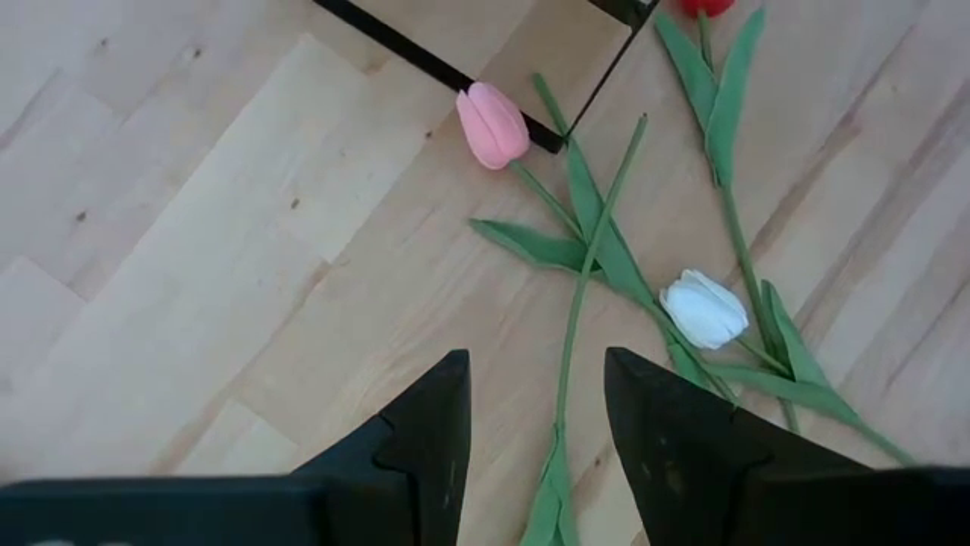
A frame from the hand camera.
how far is the white tulip at (705, 310) from the pink tulip at (493, 125) in real life
Measure in mm. Return JSON. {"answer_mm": 149}
What's the distance to the pink tulip at (493, 125) from the camera position in mm? Return JSON. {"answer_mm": 255}
Please work out how wide the white tulip at (705, 310) is. Measure in mm. Return JSON. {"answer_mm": 42}
How far into the scene is the white tulip at (705, 310), counting from the camera in mm? Return JSON. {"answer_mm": 260}
